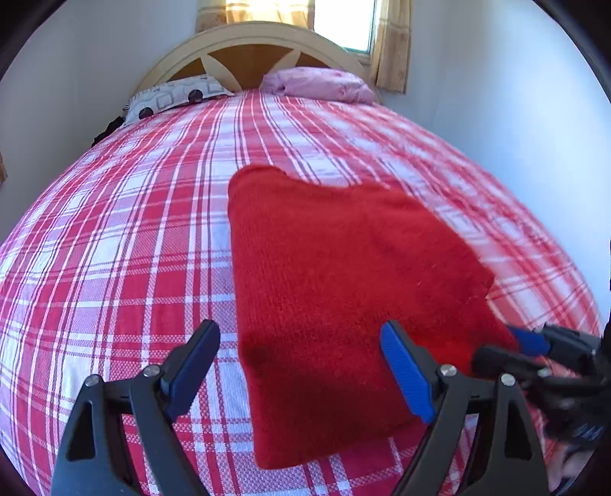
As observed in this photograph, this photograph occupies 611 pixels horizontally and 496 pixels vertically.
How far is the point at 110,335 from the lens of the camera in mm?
152

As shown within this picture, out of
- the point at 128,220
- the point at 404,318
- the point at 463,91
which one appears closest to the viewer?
the point at 404,318

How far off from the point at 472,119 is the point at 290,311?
2.016 m

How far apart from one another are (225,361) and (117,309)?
0.405 ft

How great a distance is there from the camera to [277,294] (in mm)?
132

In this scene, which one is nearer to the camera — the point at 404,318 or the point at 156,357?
the point at 404,318

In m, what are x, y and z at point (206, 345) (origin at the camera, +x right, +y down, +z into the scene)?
(-0.042, 0.039, 0.096)

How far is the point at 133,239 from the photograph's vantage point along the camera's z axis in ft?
0.773

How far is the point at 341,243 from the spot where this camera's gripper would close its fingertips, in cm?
7.0

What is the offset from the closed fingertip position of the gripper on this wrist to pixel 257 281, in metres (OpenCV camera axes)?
(-0.025, -0.022, 0.009)

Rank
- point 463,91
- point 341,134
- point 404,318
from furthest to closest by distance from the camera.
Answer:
point 463,91 > point 341,134 > point 404,318

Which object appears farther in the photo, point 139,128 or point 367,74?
point 367,74

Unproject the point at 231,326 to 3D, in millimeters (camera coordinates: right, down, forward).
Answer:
(-54, 54, 178)

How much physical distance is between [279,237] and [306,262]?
31 millimetres

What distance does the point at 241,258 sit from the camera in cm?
15.8

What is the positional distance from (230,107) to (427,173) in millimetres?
798

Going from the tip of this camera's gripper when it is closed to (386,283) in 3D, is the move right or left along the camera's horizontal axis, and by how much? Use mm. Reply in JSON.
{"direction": "right", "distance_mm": 57}

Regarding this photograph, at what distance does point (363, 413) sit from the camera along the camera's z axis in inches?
3.74

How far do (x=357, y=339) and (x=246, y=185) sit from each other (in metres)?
0.186

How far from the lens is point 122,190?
0.311 m

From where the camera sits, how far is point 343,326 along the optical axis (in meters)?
0.118

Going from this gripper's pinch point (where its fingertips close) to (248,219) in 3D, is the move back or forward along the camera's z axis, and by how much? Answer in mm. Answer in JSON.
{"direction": "forward", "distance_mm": 55}

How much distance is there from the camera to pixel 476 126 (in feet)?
3.779

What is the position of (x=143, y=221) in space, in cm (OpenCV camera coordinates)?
(-20.6, -5.2, 25.8)

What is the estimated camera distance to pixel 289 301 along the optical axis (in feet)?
0.420

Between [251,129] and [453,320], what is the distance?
23.98 inches

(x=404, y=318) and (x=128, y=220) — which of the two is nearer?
(x=404, y=318)
